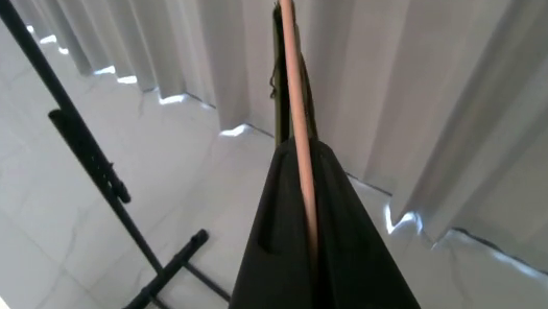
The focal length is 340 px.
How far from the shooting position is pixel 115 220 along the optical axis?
1.278 meters

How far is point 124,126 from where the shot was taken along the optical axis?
161.0 centimetres

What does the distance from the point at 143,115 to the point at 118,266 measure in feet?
2.550

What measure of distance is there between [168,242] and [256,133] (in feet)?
2.046

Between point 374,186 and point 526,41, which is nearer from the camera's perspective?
point 526,41

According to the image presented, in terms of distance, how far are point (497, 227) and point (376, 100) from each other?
1.926ft

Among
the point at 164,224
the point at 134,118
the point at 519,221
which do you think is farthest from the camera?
the point at 134,118

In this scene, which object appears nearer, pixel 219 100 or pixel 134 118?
pixel 219 100

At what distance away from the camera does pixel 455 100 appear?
34.07 inches

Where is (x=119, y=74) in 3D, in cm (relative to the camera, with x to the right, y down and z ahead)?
(-83.8, -43.3, 181.2)

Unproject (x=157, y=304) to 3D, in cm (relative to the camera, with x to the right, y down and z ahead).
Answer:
(-38.3, 49.1, 108.9)

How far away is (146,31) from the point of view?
146.1 cm

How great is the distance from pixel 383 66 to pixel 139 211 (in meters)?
1.032

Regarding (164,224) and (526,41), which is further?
(164,224)

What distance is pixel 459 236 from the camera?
1219 mm

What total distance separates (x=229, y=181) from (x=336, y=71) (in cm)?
63.2

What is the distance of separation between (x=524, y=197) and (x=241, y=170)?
989mm

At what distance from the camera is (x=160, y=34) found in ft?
4.892

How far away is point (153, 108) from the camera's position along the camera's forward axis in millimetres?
1694

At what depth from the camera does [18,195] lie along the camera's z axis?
133.8cm

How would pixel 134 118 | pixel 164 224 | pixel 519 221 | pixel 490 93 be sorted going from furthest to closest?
1. pixel 134 118
2. pixel 164 224
3. pixel 519 221
4. pixel 490 93

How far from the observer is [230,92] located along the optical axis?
141.9cm

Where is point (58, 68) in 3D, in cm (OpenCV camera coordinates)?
(-123.1, -49.3, 190.2)
